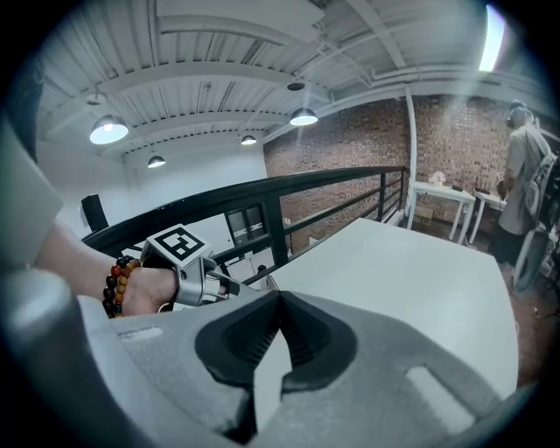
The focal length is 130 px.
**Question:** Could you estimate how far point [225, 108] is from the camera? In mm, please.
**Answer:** approx. 2593mm

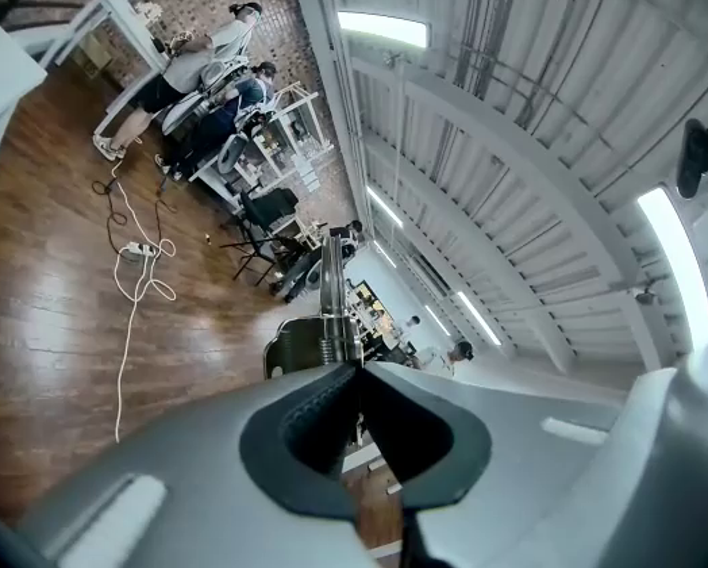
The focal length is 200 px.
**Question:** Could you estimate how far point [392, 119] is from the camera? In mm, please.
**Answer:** approx. 2622mm

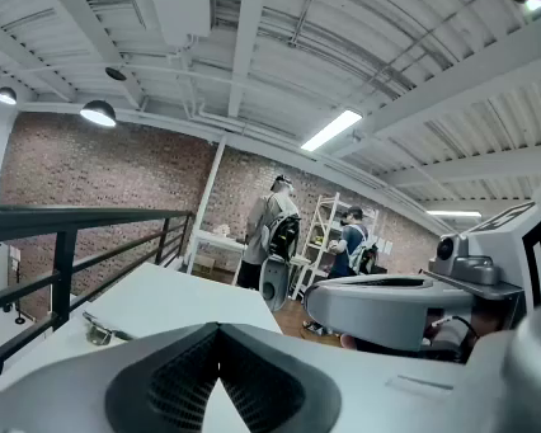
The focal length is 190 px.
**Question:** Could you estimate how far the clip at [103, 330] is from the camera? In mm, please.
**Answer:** approx. 252mm

